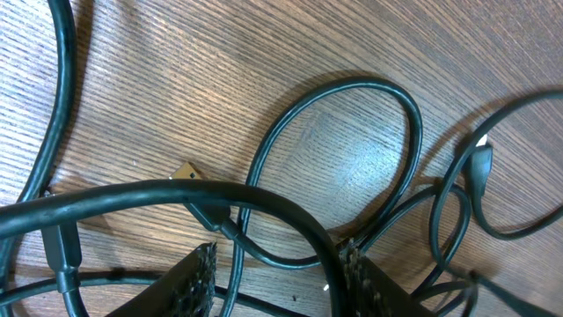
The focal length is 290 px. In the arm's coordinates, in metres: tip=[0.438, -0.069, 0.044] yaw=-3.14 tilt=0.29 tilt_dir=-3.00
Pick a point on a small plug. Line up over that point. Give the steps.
Small plug: at (478, 167)
Going straight down, the gripper lands at: (250, 185)
Offset right in the image ≈ 0.148 m
Offset up in the image ≈ -0.007 m, after correcting for the viewing angle (in raw pixels, the point is above the landing spot)
Image right, in the arm's axes = (cos(yaw), sin(yaw)) = (cos(-3.14), sin(-3.14)) = (-1.000, -0.002)
Image up, in the arm's axes = (-sin(yaw), cos(yaw)) = (0.002, -1.000)
Move = offset right × image right + offset up × image up = 0.148 × (-1.000, -0.002) + (-0.007) × (0.002, -1.000) = (-0.148, 0.007) m
Target = tip + move = (0.438, -0.069) + (-0.148, 0.007) = (0.290, -0.062) m
Length of the move = √((-0.148)² + 0.007²) = 0.148 m
Lined up already (within 0.02 m)? 0.148 ≥ 0.02, so no
